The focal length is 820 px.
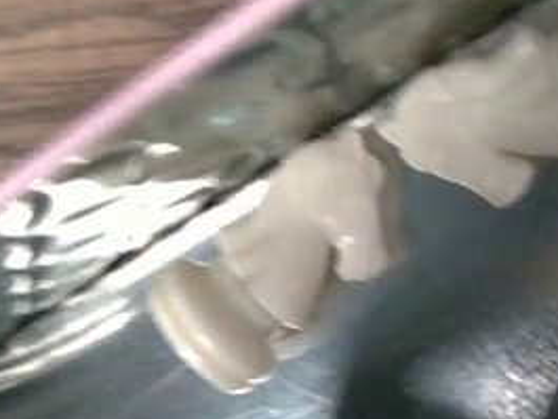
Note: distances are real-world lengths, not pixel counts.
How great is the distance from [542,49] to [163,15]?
5.8cm

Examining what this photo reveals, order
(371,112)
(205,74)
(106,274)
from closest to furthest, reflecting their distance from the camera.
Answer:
(205,74)
(371,112)
(106,274)

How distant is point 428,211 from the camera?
0.101m

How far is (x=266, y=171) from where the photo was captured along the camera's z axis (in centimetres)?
10.6

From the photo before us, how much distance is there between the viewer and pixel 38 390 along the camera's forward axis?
0.409 feet

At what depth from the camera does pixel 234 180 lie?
103 mm

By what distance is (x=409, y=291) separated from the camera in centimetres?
10.3

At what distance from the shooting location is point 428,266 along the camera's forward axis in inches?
3.99

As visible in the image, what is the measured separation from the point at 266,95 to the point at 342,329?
0.129ft

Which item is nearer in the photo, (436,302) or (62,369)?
(436,302)

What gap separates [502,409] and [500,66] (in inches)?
1.68

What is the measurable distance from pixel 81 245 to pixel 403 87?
0.134 ft

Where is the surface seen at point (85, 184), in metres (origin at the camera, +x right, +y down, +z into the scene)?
(-0.017, -0.002, 0.077)

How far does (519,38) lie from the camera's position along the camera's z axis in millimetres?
84

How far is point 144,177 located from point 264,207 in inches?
0.71

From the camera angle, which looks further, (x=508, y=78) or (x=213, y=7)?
(x=213, y=7)

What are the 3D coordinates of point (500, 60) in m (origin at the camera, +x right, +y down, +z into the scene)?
(0.023, -0.016, 0.085)

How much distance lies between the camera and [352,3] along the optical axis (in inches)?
2.64

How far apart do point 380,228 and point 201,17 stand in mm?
41

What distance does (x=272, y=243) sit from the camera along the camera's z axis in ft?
0.316

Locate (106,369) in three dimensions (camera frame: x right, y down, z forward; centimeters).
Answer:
(-2.4, 2.3, 12.0)

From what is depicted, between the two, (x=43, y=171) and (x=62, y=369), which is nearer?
(x=43, y=171)

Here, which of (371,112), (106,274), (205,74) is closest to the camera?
(205,74)
